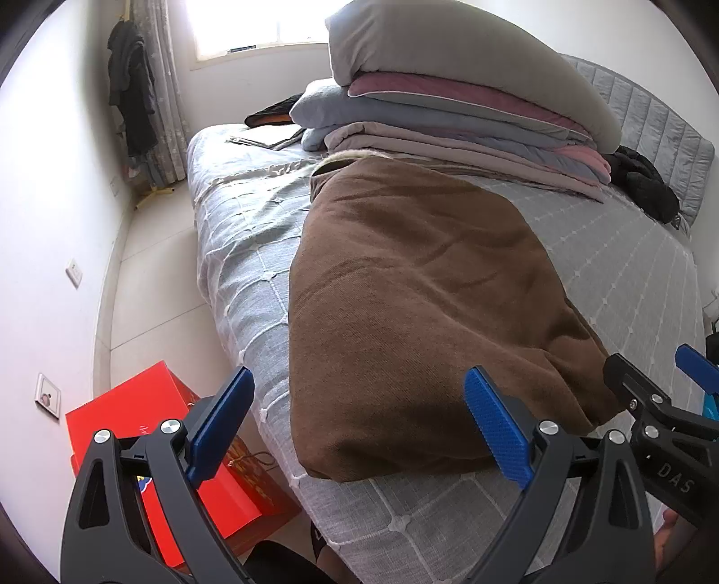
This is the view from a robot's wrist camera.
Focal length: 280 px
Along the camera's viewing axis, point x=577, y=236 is 45.6 cm out.
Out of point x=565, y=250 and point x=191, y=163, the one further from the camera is point x=191, y=163.
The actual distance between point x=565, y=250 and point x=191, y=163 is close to 110.1 cm.
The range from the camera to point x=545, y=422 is 6.8 cm.
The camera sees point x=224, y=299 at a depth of 33.4 cm.
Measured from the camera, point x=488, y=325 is 20.2 cm away.
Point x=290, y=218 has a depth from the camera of 42.4 cm.
